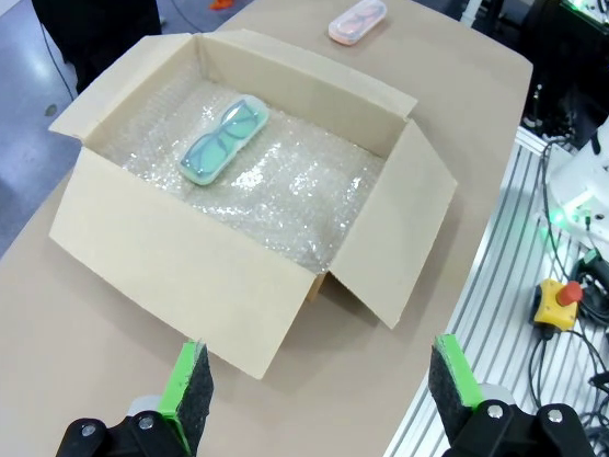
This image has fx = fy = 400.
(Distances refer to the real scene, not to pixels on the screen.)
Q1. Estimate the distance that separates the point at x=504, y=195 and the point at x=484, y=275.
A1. 201 mm

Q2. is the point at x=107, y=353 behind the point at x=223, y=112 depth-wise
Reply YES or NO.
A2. NO

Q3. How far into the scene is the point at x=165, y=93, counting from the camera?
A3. 559 mm

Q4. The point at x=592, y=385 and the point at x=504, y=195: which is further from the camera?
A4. the point at x=504, y=195

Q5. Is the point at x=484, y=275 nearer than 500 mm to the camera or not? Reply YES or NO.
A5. NO

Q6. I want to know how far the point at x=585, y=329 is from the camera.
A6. 648 mm

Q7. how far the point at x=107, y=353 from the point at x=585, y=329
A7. 845 mm

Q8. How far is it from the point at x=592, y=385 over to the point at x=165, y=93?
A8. 892 mm

